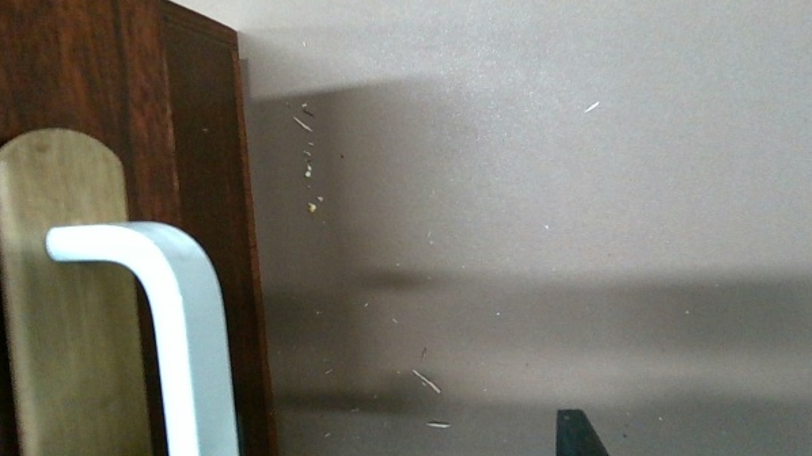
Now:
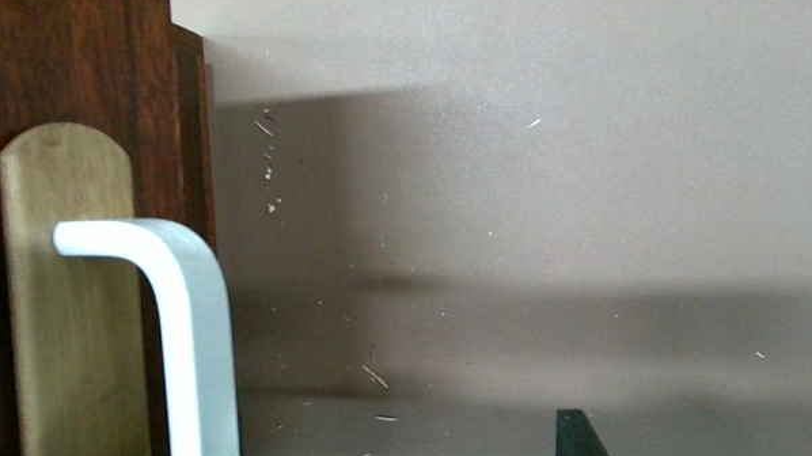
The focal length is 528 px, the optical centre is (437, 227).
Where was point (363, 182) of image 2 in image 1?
[408, 176]
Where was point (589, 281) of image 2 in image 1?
[657, 275]
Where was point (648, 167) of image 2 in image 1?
[720, 150]
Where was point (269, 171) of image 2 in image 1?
[309, 168]
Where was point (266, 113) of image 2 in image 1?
[304, 107]
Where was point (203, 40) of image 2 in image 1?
[237, 33]
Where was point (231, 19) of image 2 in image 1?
[265, 11]
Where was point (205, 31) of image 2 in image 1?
[239, 25]
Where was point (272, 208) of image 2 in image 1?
[313, 207]
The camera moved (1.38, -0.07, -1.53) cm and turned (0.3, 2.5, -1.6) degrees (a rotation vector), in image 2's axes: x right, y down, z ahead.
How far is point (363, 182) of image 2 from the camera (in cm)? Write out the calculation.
Same point in image 1: (408, 176)
Lens distortion: small
Corrected for the turn = (408, 176) rotated by (-0.3, -2.5, 1.6) degrees = (386, 178)
Disparity in x = 386 - 363 = 23 px
Pixels from centre = 386 - 437 = -51 px
Depth = (focal length * move right - pixels from centre * move ahead) / disparity = (528 * 1.38 - (-51) * (-1.53)) / 23 = (728.64 - 78.03) / 23 = 650.61 / 23 = 28.3 cm
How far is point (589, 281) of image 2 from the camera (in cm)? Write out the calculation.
Same point in image 1: (657, 275)
Lens distortion: small
Corrected for the turn = (657, 275) rotated by (-0.3, -2.5, 1.6) degrees = (629, 283)
Disparity in x = 629 - 589 = 40 px
Pixels from centre = 629 - 437 = 192 px
Depth = (focal length * move right - pixels from centre * move ahead) / disparity = (528 * 1.38 - 192 * (-1.53)) / 40 = (728.64 - (-293.76)) / 40 = 1022.4 / 40 = 25.6 cm
